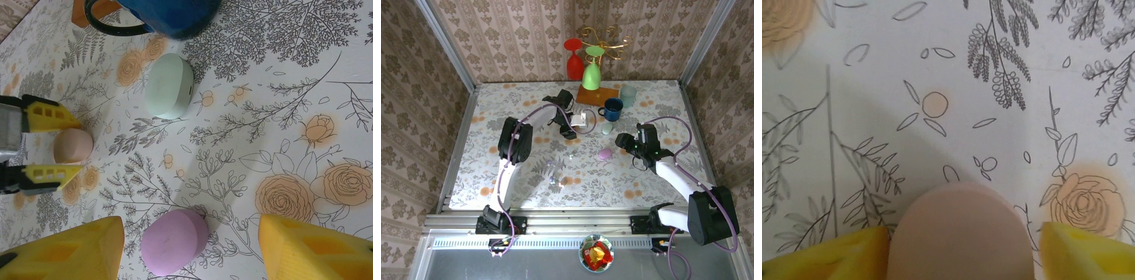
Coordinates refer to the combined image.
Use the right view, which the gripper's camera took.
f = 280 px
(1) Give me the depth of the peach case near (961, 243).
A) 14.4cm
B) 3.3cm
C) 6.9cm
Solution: C) 6.9cm
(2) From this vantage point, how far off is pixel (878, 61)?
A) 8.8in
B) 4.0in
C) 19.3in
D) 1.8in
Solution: B) 4.0in
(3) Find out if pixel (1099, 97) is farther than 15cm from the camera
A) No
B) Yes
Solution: A) No
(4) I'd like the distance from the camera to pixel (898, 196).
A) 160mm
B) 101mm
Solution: B) 101mm
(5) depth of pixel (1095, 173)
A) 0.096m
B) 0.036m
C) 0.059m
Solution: A) 0.096m
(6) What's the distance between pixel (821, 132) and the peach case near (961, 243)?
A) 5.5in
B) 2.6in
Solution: B) 2.6in
